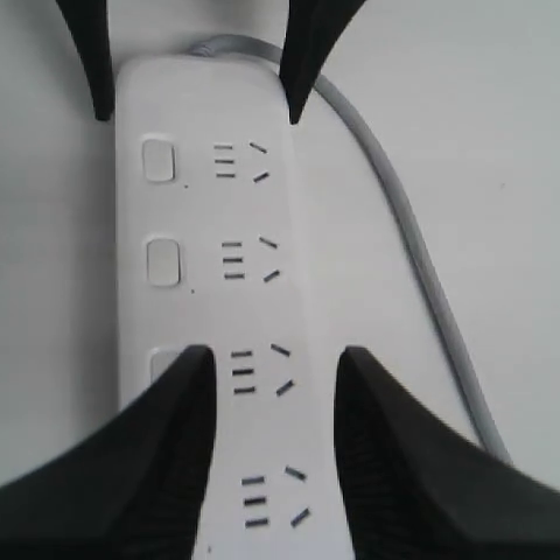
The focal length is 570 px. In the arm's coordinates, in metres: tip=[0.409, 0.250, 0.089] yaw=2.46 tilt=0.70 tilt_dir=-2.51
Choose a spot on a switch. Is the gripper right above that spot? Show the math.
Switch: pixel (158, 356)
Spot straight below the gripper: (220, 427)
Error right in the image ≈ -0.021 m
Error up in the image ≈ 0.023 m
Image right, in the arm's axes = (cos(yaw), sin(yaw)) = (cos(2.46), sin(2.46)) = (-0.777, 0.630)
Image up, in the arm's axes = (-sin(yaw), cos(yaw)) = (-0.630, -0.777)
Move = error right × image right + error up × image up = -0.021 × (-0.777, 0.630) + 0.023 × (-0.630, -0.777) = (0.002, -0.031) m
Goal = tip + move = (0.409, 0.250) + (0.002, -0.031) = (0.411, 0.219) m
Length of the move = √(0.002² + (-0.031)²) = 0.031 m
Lined up (within 0.02 m)? 0.031 ≥ 0.02, so no
